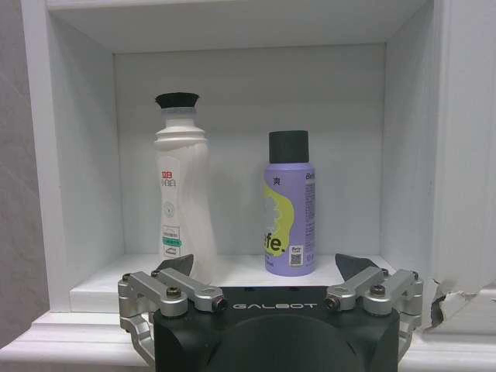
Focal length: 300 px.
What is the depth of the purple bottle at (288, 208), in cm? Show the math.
True span ≈ 11.9 cm
Opposite edges: (288, 275), (289, 131)
Span in the image = √((289 − 288)² + (275 − 131)²) = 144 px
Distance = focal length × true span / span in the image = 300 × 11.9 / 144 = 24.8 cm
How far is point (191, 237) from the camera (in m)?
0.237
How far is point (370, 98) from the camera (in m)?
0.286
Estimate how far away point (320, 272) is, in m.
0.261
